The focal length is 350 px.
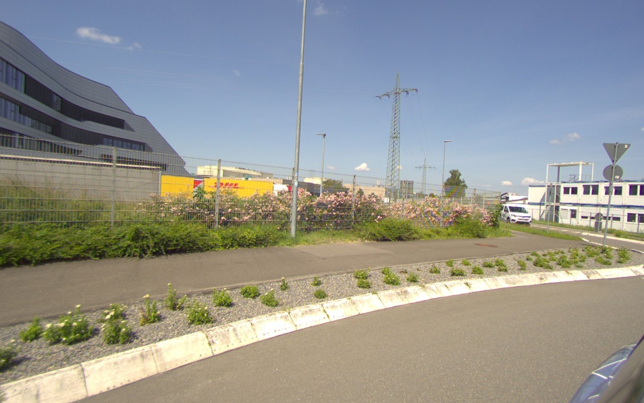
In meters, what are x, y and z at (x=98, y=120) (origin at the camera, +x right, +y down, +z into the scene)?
(-46.36, -16.07, 72.63)

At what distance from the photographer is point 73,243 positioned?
622 cm

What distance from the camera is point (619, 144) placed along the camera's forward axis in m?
13.1

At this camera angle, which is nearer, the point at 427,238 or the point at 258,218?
the point at 258,218

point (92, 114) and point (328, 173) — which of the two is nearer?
point (328, 173)

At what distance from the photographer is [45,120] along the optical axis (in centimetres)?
5505

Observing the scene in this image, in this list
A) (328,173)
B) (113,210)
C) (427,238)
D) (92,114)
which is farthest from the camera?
(92,114)

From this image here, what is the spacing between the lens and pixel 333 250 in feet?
27.7

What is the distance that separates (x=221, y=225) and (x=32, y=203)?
3.71 metres

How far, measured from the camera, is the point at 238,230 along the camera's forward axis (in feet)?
27.6

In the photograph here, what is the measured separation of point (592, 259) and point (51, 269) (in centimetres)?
1282

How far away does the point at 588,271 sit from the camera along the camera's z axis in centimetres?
762

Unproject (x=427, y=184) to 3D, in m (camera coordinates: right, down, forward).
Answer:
(4.12, -0.65, 13.70)

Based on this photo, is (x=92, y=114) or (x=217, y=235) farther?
(x=92, y=114)

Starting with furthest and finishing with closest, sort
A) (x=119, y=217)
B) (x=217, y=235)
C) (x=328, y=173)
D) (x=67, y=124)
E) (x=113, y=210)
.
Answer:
1. (x=67, y=124)
2. (x=328, y=173)
3. (x=113, y=210)
4. (x=217, y=235)
5. (x=119, y=217)

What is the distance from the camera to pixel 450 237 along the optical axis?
13.2 meters

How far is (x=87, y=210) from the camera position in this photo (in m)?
7.68

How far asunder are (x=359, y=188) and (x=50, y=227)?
7.98m

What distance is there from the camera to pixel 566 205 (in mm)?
45385

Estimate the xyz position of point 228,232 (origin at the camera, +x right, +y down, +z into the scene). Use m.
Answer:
(-2.18, 0.70, 8.19)

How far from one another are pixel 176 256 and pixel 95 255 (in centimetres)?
137

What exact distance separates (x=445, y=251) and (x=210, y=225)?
618 cm

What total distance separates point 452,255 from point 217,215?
19.3 ft
